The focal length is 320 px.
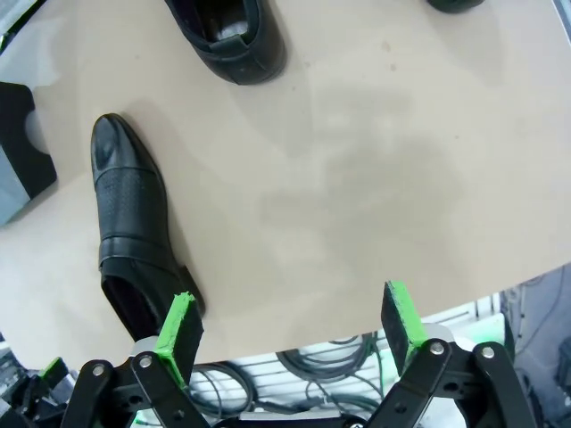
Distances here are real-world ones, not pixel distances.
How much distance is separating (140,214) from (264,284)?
15.5 centimetres

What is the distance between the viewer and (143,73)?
312 millimetres

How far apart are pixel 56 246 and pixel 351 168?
1.443 ft

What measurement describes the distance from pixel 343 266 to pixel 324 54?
0.21m

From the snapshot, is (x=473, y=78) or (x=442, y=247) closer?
(x=473, y=78)

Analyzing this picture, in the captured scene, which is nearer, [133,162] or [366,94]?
[366,94]

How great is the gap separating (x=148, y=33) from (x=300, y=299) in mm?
348

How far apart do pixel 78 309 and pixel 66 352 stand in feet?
0.49

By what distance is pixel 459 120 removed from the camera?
0.883 feet

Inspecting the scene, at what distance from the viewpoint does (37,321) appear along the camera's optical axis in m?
0.49

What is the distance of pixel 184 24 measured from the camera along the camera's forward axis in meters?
0.21

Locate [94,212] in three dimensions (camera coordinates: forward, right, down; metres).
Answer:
(0.377, -0.254, -0.014)

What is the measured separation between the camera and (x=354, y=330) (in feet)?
1.16

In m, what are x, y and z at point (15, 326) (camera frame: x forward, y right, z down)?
(0.526, -0.620, 0.237)

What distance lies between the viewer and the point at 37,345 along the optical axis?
0.52 m

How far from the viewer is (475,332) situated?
0.47 metres

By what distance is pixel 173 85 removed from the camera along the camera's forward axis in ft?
1.02

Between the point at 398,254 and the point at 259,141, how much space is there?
0.597ft

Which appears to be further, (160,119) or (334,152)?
(160,119)

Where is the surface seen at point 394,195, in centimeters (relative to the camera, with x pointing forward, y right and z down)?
(30.3, 10.6, -2.7)

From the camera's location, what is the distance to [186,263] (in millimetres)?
370
